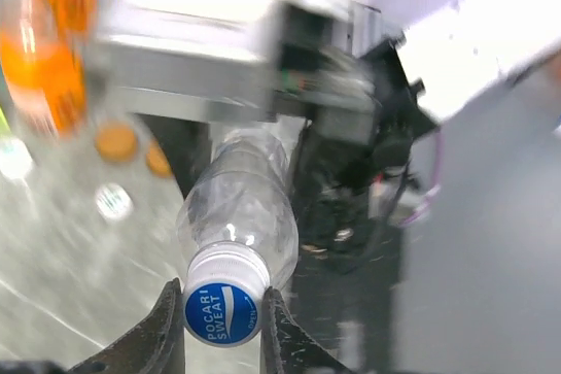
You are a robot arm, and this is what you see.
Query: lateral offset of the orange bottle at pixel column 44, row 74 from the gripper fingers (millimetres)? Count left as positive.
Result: 164
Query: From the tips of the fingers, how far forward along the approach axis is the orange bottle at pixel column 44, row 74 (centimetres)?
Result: 23.4
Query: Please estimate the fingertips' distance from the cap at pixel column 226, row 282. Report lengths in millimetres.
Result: 18
